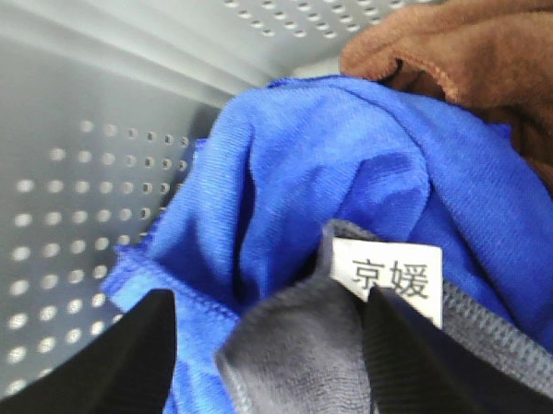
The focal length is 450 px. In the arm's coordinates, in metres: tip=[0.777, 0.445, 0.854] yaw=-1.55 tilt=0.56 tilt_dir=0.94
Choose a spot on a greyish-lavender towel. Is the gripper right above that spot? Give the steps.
Greyish-lavender towel: pixel (294, 364)
Spot straight below the gripper: (286, 309)
Error right in the image ≈ 0.000 m
Error up in the image ≈ -0.018 m
Image right, in the arm's axes = (cos(yaw), sin(yaw)) = (cos(-1.55), sin(-1.55)) = (0.021, -1.000)
Image up, in the arm's axes = (-sin(yaw), cos(yaw)) = (1.000, 0.021)
Move = error right · image right + error up · image up = 0.000 · (0.021, -1.000) + (-0.018) · (1.000, 0.021) = (-0.018, 0.000) m
Target = tip + move = (0.777, 0.445) + (-0.018, 0.000) = (0.759, 0.445) m
Distance to move = √((-0.018)² + 0.000²) = 0.018 m
Lined up (within 0.02 m)? 0.018 < 0.02, so yes
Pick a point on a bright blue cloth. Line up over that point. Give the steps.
Bright blue cloth: pixel (345, 175)
Spot straight below the gripper: (286, 309)
Error right in the image ≈ 0.007 m
Error up in the image ≈ 0.040 m
Image right, in the arm's axes = (cos(yaw), sin(yaw)) = (cos(-1.55), sin(-1.55)) = (0.021, -1.000)
Image up, in the arm's axes = (-sin(yaw), cos(yaw)) = (1.000, 0.021)
Move = error right · image right + error up · image up = 0.007 · (0.021, -1.000) + 0.040 · (1.000, 0.021) = (0.040, -0.006) m
Target = tip + move = (0.777, 0.445) + (0.040, -0.006) = (0.817, 0.439) m
Distance to move = √(0.040² + (-0.006)²) = 0.040 m
Already lined up (within 0.02 m)? 0.040 ≥ 0.02, so no
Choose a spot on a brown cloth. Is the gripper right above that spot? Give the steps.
Brown cloth: pixel (474, 54)
Spot straight below the gripper: (286, 309)
Error right in the image ≈ 0.045 m
Error up in the image ≈ 0.085 m
Image right, in the arm's axes = (cos(yaw), sin(yaw)) = (cos(-1.55), sin(-1.55)) = (0.021, -1.000)
Image up, in the arm's axes = (-sin(yaw), cos(yaw)) = (1.000, 0.021)
Move = error right · image right + error up · image up = 0.045 · (0.021, -1.000) + 0.085 · (1.000, 0.021) = (0.086, -0.043) m
Target = tip + move = (0.777, 0.445) + (0.086, -0.043) = (0.863, 0.402) m
Distance to move = √(0.086² + (-0.043)²) = 0.096 m
Lined up (within 0.02 m)? 0.096 ≥ 0.02, so no
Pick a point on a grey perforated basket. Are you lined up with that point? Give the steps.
Grey perforated basket: pixel (58, 139)
Spot straight below the gripper: (286, 309)
Error right in the image ≈ -0.073 m
Error up in the image ≈ 0.050 m
Image right, in the arm's axes = (cos(yaw), sin(yaw)) = (cos(-1.55), sin(-1.55)) = (0.021, -1.000)
Image up, in the arm's axes = (-sin(yaw), cos(yaw)) = (1.000, 0.021)
Move = error right · image right + error up · image up = -0.073 · (0.021, -1.000) + 0.050 · (1.000, 0.021) = (0.048, 0.074) m
Target = tip + move = (0.777, 0.445) + (0.048, 0.074) = (0.825, 0.519) m
Distance to move = √(0.048² + 0.074²) = 0.088 m
Lined up (within 0.02 m)? 0.088 ≥ 0.02, so no
